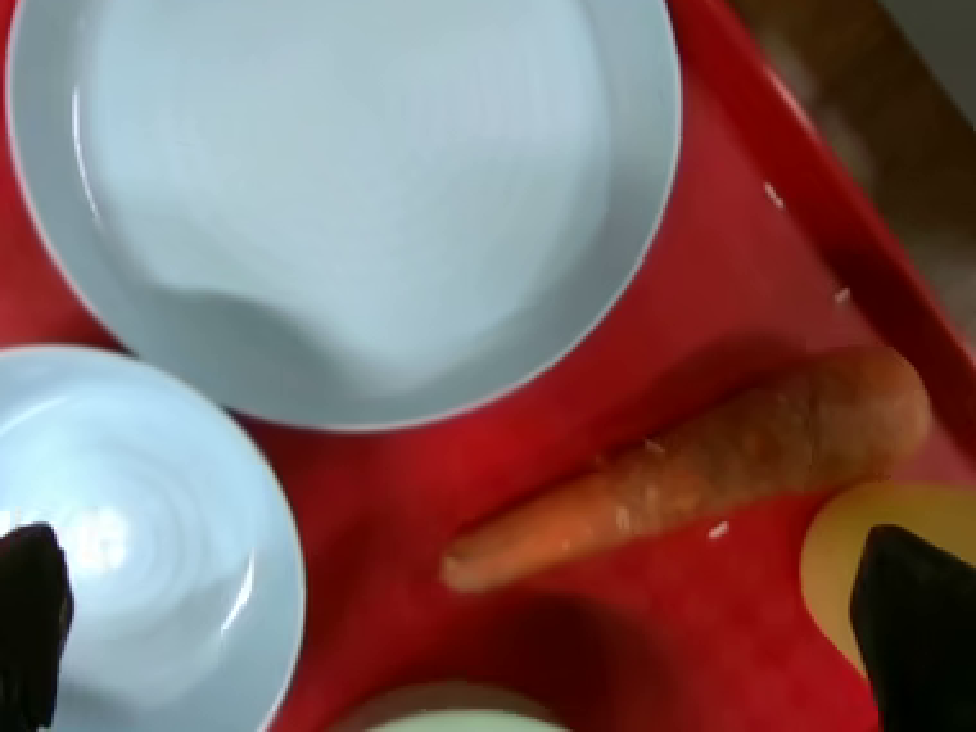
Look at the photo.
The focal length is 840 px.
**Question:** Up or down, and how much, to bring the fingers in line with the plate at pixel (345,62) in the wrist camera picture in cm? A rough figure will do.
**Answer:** The up/down offset of the plate at pixel (345,62) from the tool axis, in the end effector's frame, is 2 centimeters up.

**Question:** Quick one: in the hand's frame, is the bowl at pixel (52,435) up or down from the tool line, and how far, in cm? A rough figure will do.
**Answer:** For the arm to point straight at the bowl at pixel (52,435), its up/down shift in gripper coordinates is 7 centimeters down.

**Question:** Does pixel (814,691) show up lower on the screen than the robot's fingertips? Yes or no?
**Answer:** Yes.

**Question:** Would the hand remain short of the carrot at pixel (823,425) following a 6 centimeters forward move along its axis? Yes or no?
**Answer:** Yes

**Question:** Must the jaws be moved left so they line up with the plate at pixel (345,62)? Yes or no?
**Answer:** Yes

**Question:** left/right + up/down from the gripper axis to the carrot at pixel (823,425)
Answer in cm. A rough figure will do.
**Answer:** The alignment correction needed for the carrot at pixel (823,425) in the gripper's frame is 10 centimeters right and 7 centimeters down.

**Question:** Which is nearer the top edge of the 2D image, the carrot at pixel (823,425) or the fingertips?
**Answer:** The carrot at pixel (823,425) is closer to the top edge than the fingertips.

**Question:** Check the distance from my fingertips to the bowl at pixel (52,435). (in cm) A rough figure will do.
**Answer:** The distance separating the bowl at pixel (52,435) from the fingertips is 18 centimeters.

